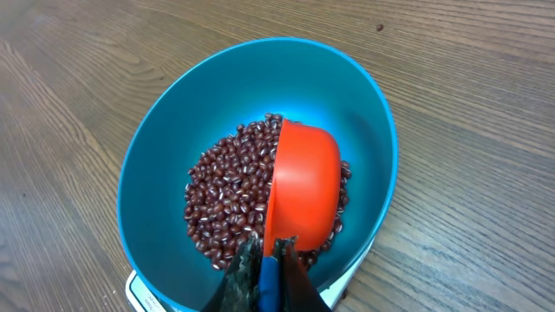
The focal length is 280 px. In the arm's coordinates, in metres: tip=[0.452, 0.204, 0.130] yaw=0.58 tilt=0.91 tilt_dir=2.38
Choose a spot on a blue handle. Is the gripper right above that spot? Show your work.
Blue handle: at (269, 280)
Spot straight below the gripper: (314, 272)
Gap right in the image ≈ 0.005 m, after correcting for the viewing angle (in raw pixels, the point is left of the landing spot)
Gap up in the image ≈ -0.008 m
Image right, in the arm's axes = (cos(yaw), sin(yaw)) = (cos(0.58), sin(0.58)) = (0.836, 0.548)
Image up, in the arm's axes = (-sin(yaw), cos(yaw)) = (-0.548, 0.836)
Move = gap right × image right + gap up × image up = 0.005 × (0.836, 0.548) + (-0.008) × (-0.548, 0.836) = (0.009, -0.004) m
New position = tip + move = (0.452, 0.204) + (0.009, -0.004) = (0.461, 0.200) m
Length of the move = √(0.009² + (-0.004)²) = 0.010 m
Lined up (within 0.02 m)? 0.010 < 0.02, so yes
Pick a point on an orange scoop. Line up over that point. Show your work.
Orange scoop: at (307, 167)
Spot straight below the gripper: (314, 272)
Gap right in the image ≈ 0.010 m, after correcting for the viewing angle (in raw pixels, the point is left of the landing spot)
Gap up in the image ≈ 0.035 m
Image right, in the arm's axes = (cos(yaw), sin(yaw)) = (cos(0.58), sin(0.58)) = (0.836, 0.548)
Image up, in the arm's axes = (-sin(yaw), cos(yaw)) = (-0.548, 0.836)
Move = gap right × image right + gap up × image up = 0.010 × (0.836, 0.548) + 0.035 × (-0.548, 0.836) = (-0.011, 0.035) m
New position = tip + move = (0.452, 0.204) + (-0.011, 0.035) = (0.441, 0.239) m
Length of the move = √((-0.011)² + 0.035²) = 0.037 m
Lined up already (within 0.02 m)? 0.037 ≥ 0.02, so no
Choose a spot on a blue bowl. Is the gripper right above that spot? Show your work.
Blue bowl: at (288, 76)
Spot straight below the gripper: (314, 272)
Gap right in the image ≈ -0.009 m
Gap up in the image ≈ 0.132 m
Image right, in the arm's axes = (cos(yaw), sin(yaw)) = (cos(0.58), sin(0.58)) = (0.836, 0.548)
Image up, in the arm's axes = (-sin(yaw), cos(yaw)) = (-0.548, 0.836)
Move = gap right × image right + gap up × image up = -0.009 × (0.836, 0.548) + 0.132 × (-0.548, 0.836) = (-0.080, 0.105) m
New position = tip + move = (0.452, 0.204) + (-0.080, 0.105) = (0.372, 0.309) m
Length of the move = √((-0.080)² + 0.105²) = 0.132 m
Lined up (within 0.02 m)? 0.132 ≥ 0.02, so no
